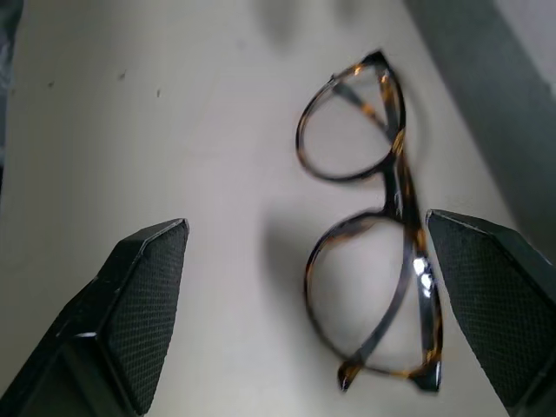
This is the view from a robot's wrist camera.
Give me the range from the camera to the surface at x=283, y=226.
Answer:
around 5.5 in
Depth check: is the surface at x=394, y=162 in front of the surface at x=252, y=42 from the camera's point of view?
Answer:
yes
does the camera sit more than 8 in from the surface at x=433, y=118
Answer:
no
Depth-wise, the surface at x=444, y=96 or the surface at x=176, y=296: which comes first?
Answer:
the surface at x=176, y=296
